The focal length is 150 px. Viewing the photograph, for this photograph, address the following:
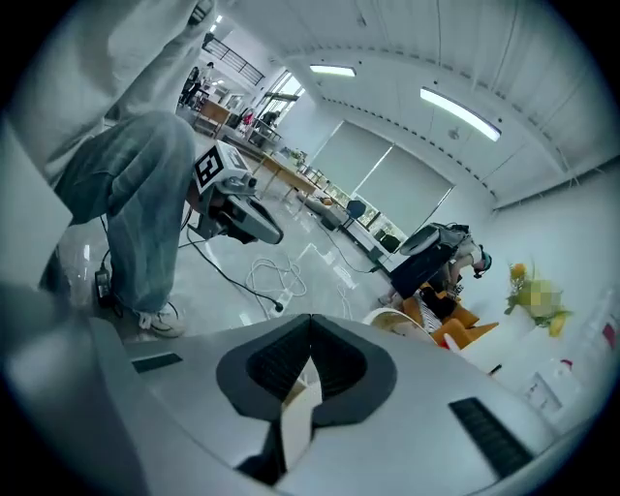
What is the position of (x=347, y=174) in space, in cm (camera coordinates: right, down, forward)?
(96.1, -184.8, 372.1)

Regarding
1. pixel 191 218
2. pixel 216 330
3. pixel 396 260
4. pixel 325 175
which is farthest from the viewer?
pixel 325 175

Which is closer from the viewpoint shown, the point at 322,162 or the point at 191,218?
the point at 191,218

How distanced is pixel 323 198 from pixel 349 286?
2.546 m

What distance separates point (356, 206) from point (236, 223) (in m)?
3.281

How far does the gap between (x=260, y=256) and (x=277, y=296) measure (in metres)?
0.290

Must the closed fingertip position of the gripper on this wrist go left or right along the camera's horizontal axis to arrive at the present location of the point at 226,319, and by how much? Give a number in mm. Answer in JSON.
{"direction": "left", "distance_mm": 307}

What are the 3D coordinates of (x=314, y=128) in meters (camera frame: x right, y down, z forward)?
(0.086, -3.718, 4.070)

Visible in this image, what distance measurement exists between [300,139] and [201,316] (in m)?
5.356

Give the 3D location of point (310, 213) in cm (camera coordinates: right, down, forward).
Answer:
(-2.2, -55.6, 272.7)

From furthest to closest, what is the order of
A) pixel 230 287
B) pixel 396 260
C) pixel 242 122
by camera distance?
1. pixel 242 122
2. pixel 396 260
3. pixel 230 287

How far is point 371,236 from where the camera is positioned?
10.732 ft

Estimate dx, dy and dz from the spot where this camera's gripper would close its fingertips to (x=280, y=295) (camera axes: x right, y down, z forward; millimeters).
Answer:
(-153, 218, 617)

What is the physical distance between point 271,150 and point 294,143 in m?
0.932

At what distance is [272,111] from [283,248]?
6067 millimetres

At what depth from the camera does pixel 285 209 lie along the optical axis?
1.934 m

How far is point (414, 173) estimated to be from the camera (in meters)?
2.868

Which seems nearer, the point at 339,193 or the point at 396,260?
the point at 396,260

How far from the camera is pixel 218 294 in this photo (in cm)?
51.4

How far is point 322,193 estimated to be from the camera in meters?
3.684

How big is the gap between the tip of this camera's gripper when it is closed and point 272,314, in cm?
57.3

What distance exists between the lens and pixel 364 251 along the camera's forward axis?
10.891 ft

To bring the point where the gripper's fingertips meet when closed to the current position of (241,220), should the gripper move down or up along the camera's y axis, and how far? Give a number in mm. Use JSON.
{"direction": "up", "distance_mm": 88}

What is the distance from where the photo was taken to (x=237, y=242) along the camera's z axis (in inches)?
32.50

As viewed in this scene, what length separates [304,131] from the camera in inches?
166.34

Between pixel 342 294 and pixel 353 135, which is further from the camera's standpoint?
pixel 353 135

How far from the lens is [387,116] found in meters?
2.726
